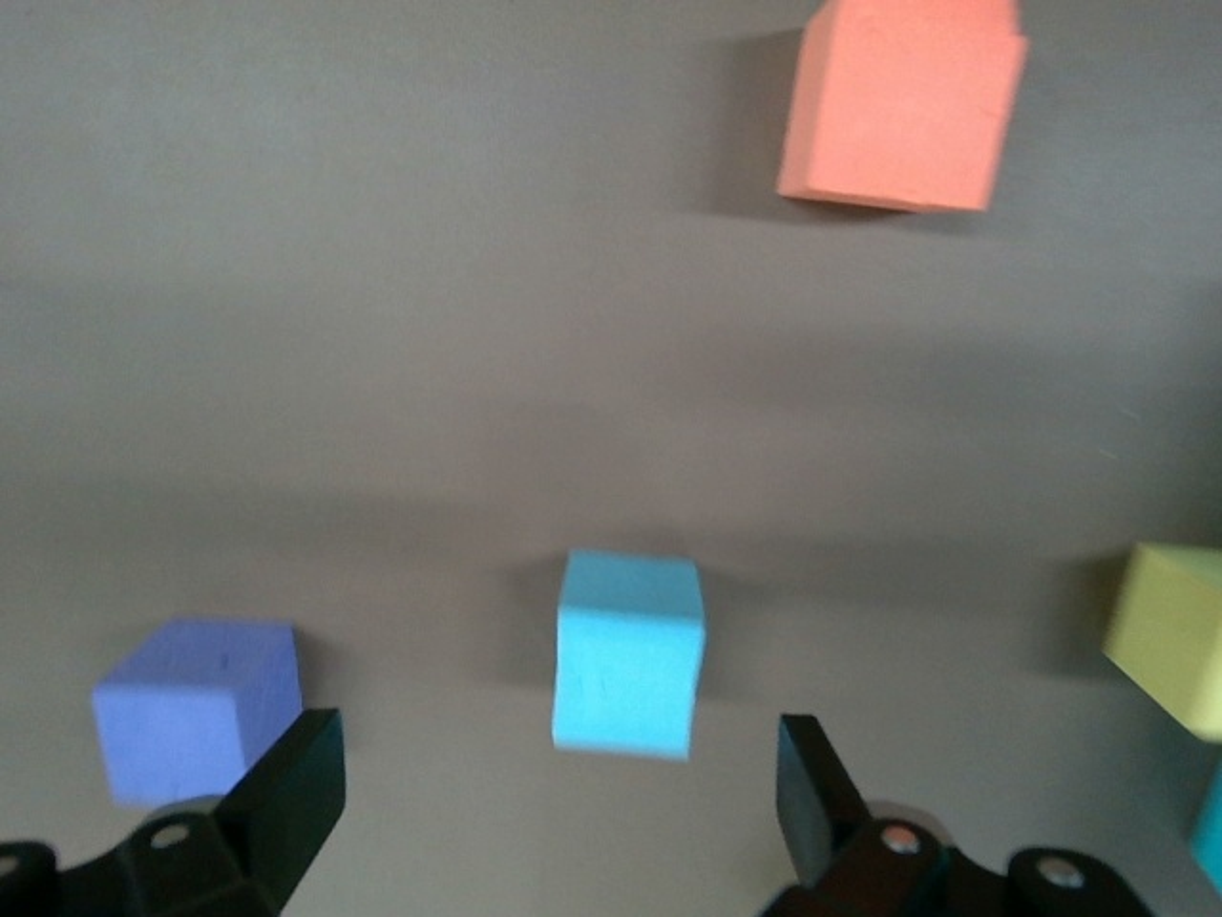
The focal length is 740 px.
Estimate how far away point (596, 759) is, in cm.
38.4
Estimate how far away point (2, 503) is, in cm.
35.2
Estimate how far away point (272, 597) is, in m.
0.361
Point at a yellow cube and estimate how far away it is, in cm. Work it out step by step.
Position in the image: (1175, 631)
Edge pixels: (1162, 545), (1162, 707)
Apparent size = 707 − 545 = 162 px
Physical size ≈ 7.1 cm
Depth = focal length × physical size ÷ apparent size = 740 × 7.1 ÷ 162 = 32.4 cm
